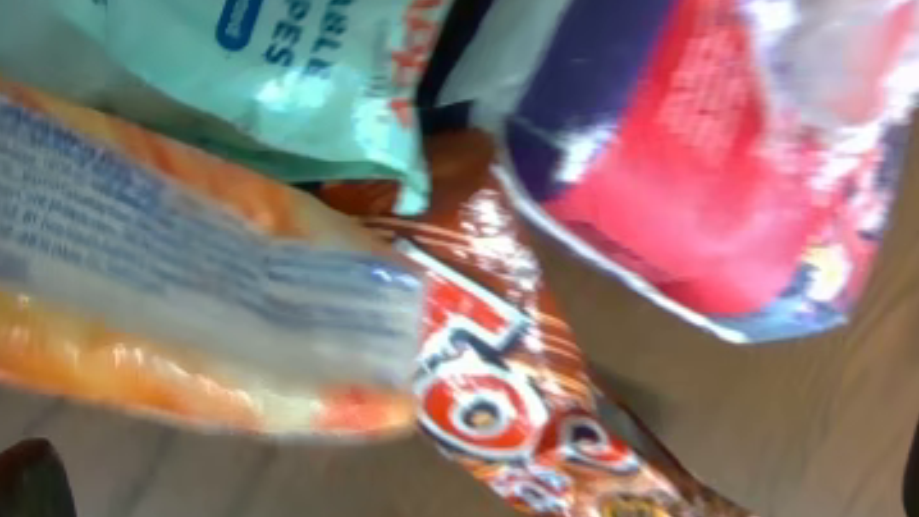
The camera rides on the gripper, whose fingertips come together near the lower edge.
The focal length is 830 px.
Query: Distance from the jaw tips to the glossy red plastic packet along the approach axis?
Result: 68 mm.
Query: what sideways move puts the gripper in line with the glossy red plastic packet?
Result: Right by 10 mm.
